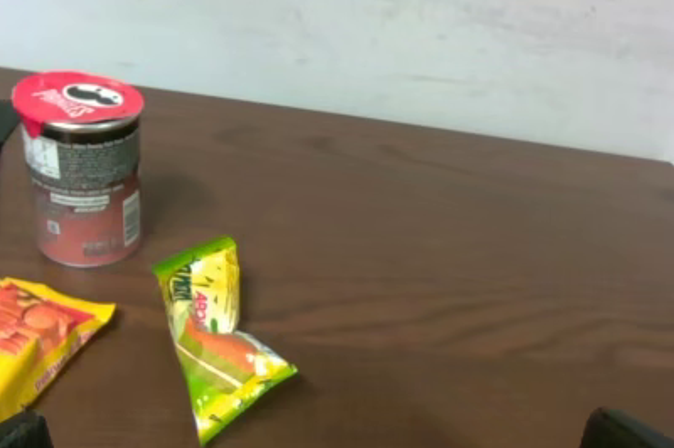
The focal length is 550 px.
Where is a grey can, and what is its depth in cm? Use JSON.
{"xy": [85, 165], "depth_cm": 30.3}
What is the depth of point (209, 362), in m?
0.27
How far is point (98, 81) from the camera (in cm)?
33.4
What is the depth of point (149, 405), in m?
0.28
